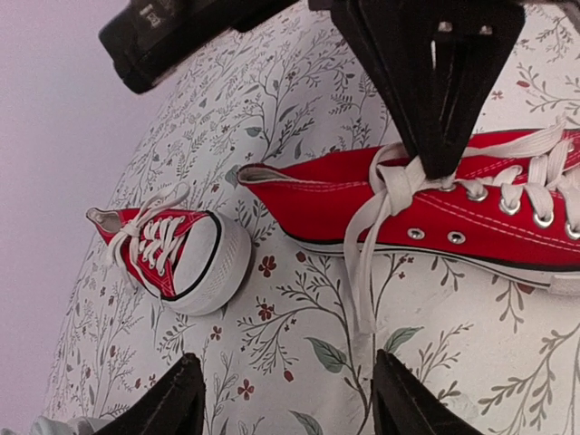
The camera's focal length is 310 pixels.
- What lateral correction lines the TCP up with the red shoe at (188,257)?
A: left: 2.9 inches B: right: 2.9 inches
- A: left: 2.9 inches
- At what distance from the camera does the red shoe at (188,257) appear?
A: 15.9 inches B: 8.5 inches
- B: 8.5 inches
